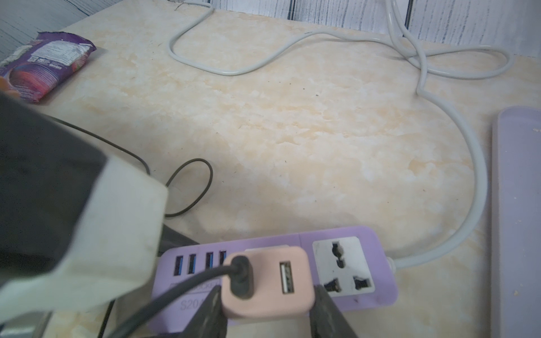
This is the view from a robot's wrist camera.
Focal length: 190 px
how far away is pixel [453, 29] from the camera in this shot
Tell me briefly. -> The depth is 0.295 m.
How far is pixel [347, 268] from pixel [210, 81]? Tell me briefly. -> The distance is about 0.276 m.
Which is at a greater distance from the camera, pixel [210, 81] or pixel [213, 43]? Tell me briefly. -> That's pixel [213, 43].
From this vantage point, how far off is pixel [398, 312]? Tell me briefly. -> Roughly 0.130 m.
